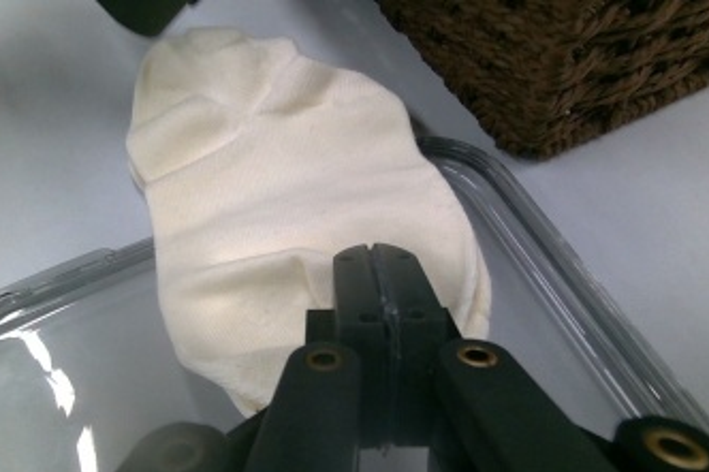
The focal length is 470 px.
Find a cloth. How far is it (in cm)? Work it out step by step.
Pixel: (285, 176)
Edges: (157, 241), (421, 156)
Size in pixels = √((421 - 157)² + (241 - 156)²) = 277 px
Real size ≈ 7.1 cm
Distance = focal length × real size / size in pixels = 470 × 7.1 / 277 = 12.0 cm
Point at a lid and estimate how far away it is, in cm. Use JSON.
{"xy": [30, 389], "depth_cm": 13.4}
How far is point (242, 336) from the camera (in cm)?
9.9
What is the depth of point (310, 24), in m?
0.20
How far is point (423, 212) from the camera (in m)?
0.11
